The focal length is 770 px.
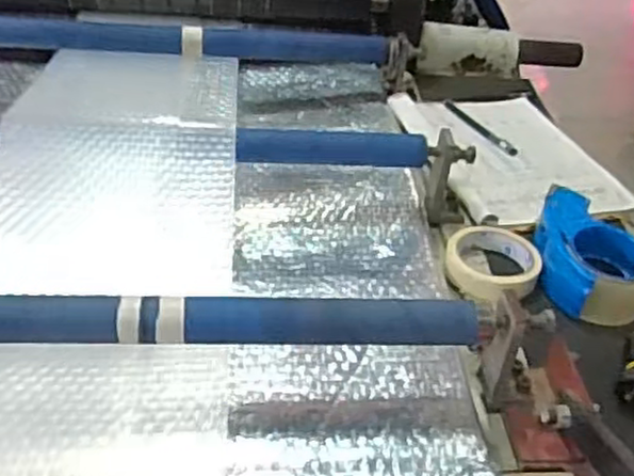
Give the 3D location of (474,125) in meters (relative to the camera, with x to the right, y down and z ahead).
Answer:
(0.210, -0.150, 1.026)

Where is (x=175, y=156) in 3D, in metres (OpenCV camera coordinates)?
(-0.135, -0.078, 0.738)

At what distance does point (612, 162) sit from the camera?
2633mm

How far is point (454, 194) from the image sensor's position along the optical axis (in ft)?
2.878

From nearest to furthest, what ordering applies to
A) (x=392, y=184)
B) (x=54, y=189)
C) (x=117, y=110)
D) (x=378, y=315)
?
(x=378, y=315), (x=54, y=189), (x=117, y=110), (x=392, y=184)

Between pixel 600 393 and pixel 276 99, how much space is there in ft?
1.935

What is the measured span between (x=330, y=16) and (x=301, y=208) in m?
0.416

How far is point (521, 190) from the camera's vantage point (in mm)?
921

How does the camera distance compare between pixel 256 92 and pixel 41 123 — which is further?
pixel 256 92

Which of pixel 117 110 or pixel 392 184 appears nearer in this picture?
pixel 117 110

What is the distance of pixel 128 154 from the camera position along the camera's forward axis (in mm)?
739

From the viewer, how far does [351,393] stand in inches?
25.13

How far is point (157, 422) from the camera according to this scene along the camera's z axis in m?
0.615

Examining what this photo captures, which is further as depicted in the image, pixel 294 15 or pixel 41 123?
pixel 294 15

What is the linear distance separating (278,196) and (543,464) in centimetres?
41.1

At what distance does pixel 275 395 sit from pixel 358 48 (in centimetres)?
57.5

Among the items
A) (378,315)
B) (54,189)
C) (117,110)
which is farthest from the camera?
(117,110)

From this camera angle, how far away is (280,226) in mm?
824

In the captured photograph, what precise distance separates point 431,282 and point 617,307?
0.181 meters

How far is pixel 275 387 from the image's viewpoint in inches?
25.10

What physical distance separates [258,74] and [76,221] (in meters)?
0.505

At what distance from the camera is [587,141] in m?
2.756

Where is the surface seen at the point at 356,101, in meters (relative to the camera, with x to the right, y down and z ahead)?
(0.053, -0.183, 1.041)
